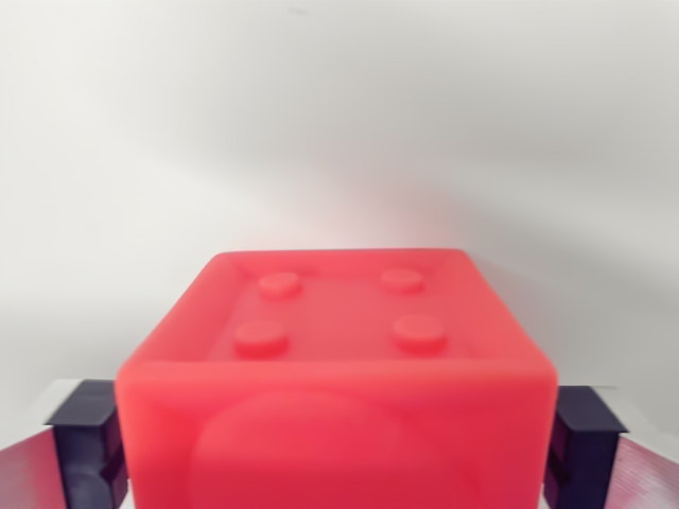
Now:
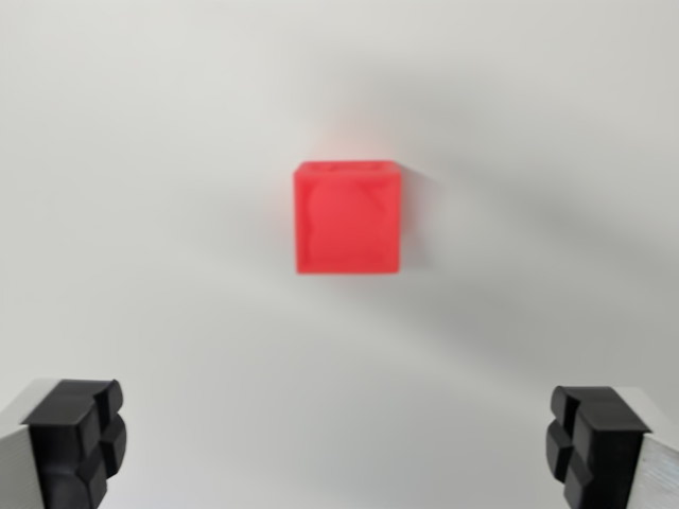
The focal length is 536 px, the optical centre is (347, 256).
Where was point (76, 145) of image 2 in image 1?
out of view
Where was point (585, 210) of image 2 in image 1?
out of view
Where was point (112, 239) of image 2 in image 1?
out of view
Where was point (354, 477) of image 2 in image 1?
out of view
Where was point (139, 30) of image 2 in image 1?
out of view
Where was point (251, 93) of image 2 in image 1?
[53, 63]
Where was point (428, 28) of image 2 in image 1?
out of view
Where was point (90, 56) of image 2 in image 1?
out of view
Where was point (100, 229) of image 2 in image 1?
out of view
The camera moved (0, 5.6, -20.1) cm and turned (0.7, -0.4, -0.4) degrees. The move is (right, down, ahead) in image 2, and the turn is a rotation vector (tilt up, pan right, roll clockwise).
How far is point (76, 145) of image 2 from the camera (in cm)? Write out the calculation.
Match in image 1: out of view, so can't triangulate
Estimated depth ≈ 31.2 cm
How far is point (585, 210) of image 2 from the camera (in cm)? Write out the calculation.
Match in image 1: out of view, so can't triangulate
Estimated depth ≈ 32.0 cm
